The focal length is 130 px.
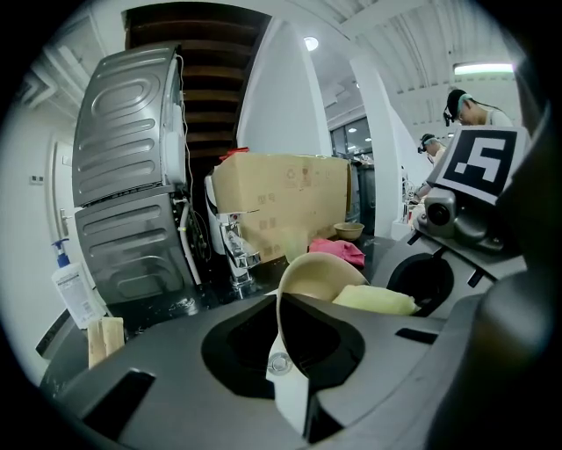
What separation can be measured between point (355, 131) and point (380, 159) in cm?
362.8

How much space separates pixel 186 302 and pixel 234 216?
21.9 centimetres

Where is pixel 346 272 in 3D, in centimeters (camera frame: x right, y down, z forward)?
(7.3, 5.3, 13.5)

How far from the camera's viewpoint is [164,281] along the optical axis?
44.1 cm

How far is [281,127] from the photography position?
957mm

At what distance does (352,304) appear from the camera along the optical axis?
78mm

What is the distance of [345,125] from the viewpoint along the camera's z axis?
11.925 feet

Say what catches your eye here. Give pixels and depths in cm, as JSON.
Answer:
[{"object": "yellow-green cloth", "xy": [375, 301], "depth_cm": 7.2}, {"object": "chrome faucet", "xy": [233, 256], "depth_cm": 19.1}, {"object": "beige bowl", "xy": [315, 274], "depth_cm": 13.6}]

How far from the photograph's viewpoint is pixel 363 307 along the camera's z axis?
0.074 metres

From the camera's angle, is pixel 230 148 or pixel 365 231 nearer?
pixel 365 231

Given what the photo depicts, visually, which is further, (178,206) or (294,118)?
(294,118)

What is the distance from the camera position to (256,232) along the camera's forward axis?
382 millimetres

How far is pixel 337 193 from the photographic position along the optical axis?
55.4cm

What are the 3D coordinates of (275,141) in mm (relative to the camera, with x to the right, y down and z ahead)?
(-49, -745, 1080)

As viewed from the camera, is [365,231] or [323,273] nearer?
[323,273]

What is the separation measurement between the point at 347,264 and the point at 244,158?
0.328 meters

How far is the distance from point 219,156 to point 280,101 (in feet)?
4.293

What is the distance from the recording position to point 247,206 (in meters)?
0.350
